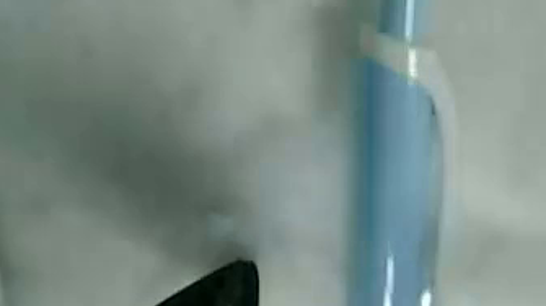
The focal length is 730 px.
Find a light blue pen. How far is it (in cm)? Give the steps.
Location: (400, 135)
Endpoints: (353, 261), (436, 264)
Size in the image = √((436 - 353)² + (264 - 261)²) = 83 px
Real size ≈ 1.5 cm
Depth = focal length × real size / size in the image = 730 × 1.5 / 83 = 13.2 cm
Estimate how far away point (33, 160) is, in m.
0.131
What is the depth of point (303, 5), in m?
0.120
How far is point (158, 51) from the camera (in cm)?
12.3
